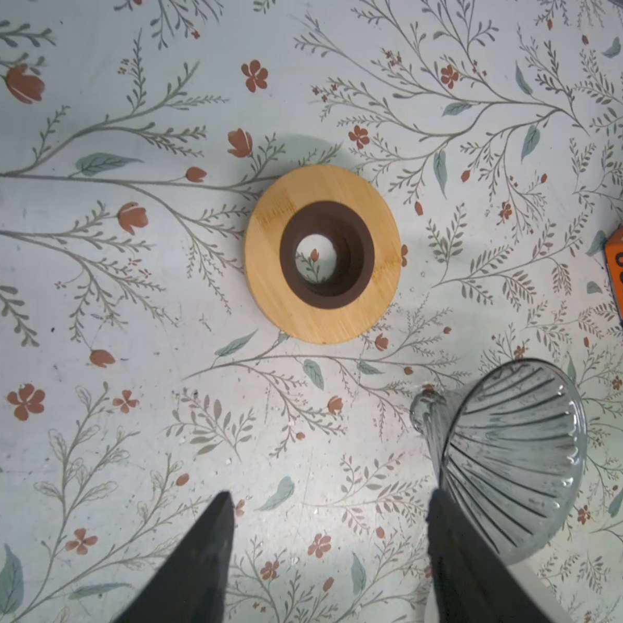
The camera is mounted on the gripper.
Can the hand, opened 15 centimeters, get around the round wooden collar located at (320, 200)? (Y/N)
Y
